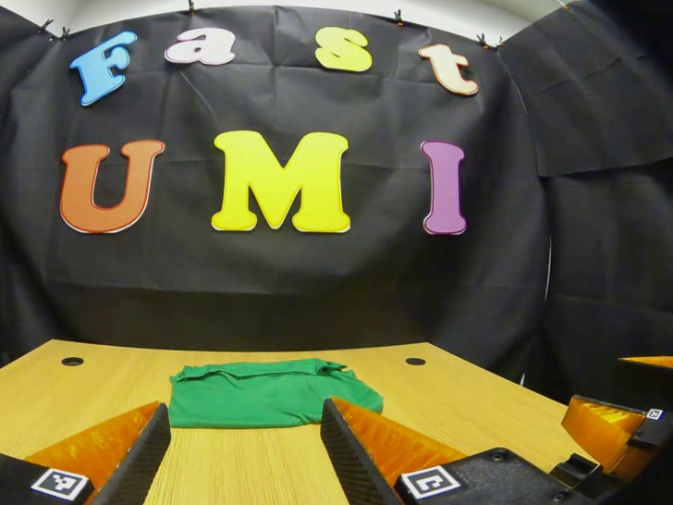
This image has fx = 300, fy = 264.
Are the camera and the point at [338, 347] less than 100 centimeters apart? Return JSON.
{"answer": true}

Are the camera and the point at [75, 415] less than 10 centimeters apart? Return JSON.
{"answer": false}

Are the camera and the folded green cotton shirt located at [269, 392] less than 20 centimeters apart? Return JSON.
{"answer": false}

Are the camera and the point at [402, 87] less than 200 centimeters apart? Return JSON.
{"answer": true}

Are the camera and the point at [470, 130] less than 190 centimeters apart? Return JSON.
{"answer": true}

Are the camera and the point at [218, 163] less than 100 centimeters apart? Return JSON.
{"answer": true}

